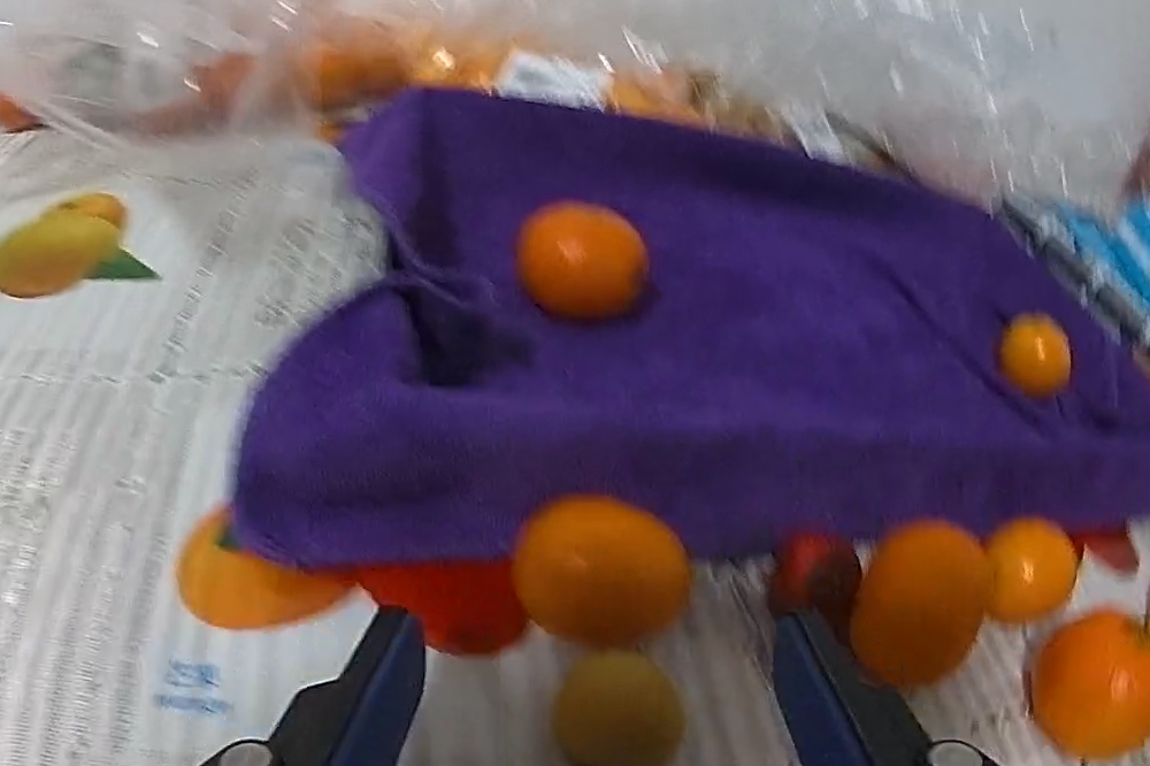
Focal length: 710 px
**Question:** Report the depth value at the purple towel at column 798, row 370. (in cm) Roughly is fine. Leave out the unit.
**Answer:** 24

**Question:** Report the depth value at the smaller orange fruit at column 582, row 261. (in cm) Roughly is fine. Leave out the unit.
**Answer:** 21

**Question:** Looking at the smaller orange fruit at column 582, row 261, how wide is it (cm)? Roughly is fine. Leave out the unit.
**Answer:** 4

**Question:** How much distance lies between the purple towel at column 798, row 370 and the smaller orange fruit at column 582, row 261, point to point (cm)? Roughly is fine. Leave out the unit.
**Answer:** 8

